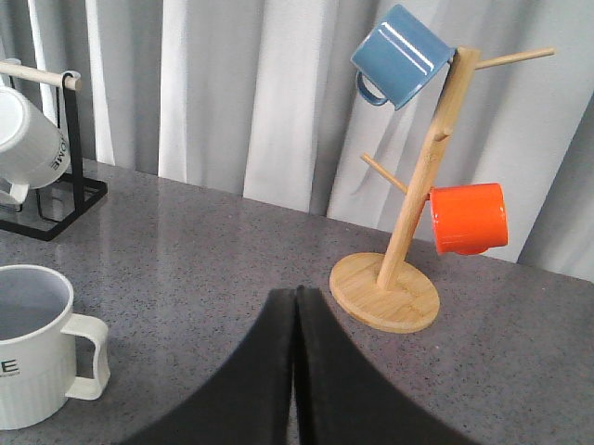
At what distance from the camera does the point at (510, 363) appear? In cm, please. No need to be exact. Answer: 49 centimetres
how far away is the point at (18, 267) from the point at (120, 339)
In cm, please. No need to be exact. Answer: 12 centimetres
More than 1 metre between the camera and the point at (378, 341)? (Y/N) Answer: N
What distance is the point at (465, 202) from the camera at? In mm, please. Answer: 459 millimetres
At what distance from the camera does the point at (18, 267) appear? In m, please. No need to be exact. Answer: 0.36 metres
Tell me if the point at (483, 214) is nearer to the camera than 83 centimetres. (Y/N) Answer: Y
